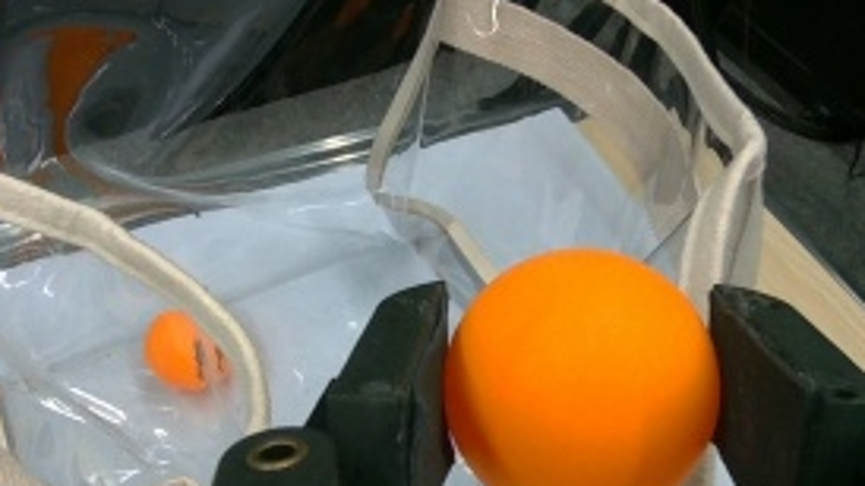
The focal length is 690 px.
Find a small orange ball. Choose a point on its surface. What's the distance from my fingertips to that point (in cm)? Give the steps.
Where the fingertips would meet: at (577, 339), depth: about 11.2 cm
Small orange ball: at (187, 361), depth: about 30.9 cm
Ahead = object depth - fingertip depth = 30.9 - 11.2 = 19.7 cm
Right of the fingertips: about -16.0 cm
Down from the fingertips: about 2.2 cm
Straight-line distance = sqrt(ahead^2 + right^2 + down^2) = sqrt(19.7^2 + (-16.0)^2 + 2.2^2) = 25.5 cm
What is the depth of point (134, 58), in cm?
23.2
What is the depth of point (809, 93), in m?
1.52
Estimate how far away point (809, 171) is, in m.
1.44
